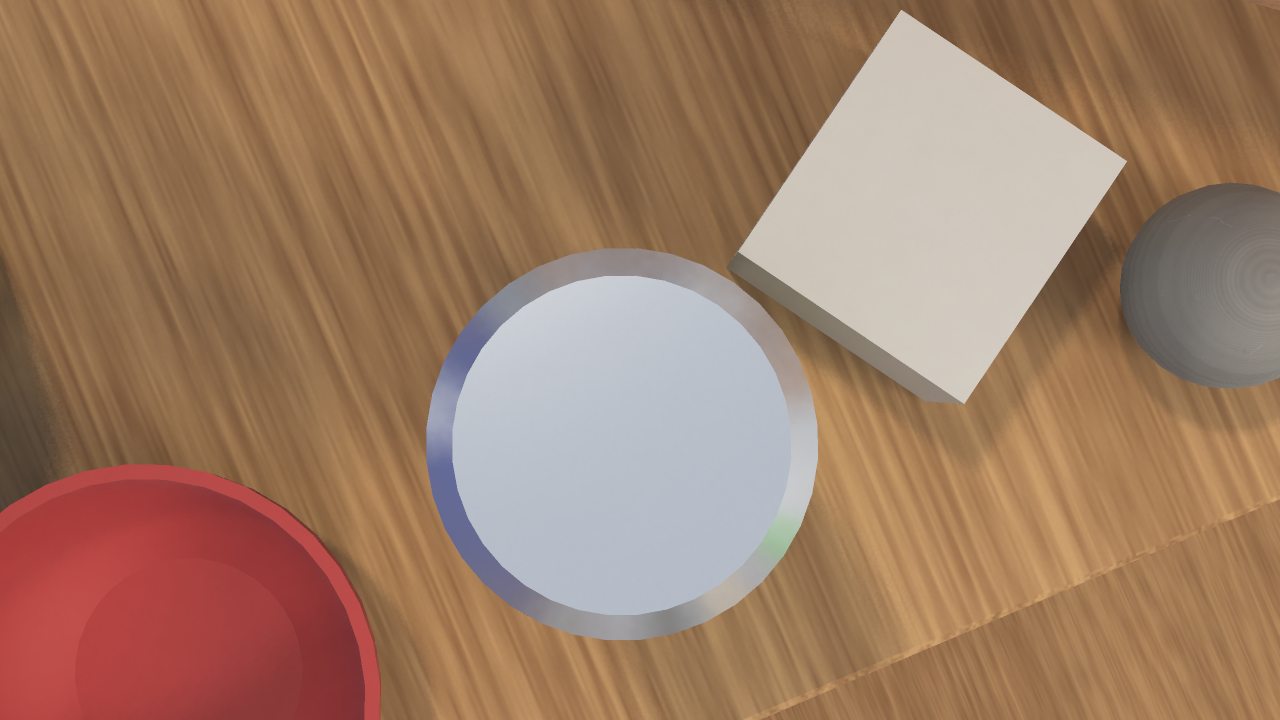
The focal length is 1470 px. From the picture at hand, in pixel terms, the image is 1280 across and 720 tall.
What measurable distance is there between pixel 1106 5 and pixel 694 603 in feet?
0.658

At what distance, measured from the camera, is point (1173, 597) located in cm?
98.6

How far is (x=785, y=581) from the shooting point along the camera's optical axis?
1.077 feet

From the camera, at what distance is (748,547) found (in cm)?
19.5

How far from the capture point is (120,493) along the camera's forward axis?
30.6 centimetres

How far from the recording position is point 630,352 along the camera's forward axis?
0.195 metres

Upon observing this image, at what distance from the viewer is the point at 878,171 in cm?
29.0

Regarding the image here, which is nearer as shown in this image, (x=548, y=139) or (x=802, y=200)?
(x=802, y=200)

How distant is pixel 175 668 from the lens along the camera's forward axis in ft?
1.063

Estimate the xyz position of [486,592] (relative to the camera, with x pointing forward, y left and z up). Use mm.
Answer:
(328, 34, -52)

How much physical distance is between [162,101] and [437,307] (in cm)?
7.7

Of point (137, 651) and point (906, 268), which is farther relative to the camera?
point (137, 651)

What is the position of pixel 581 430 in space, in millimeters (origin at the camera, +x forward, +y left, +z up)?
(195, 8, -9)

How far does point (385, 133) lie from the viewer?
0.330m

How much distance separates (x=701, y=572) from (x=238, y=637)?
16.5cm

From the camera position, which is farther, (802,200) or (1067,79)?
(1067,79)

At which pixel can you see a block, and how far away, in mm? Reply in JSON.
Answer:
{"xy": [926, 213], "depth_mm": 290}

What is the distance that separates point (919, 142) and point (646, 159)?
67 mm
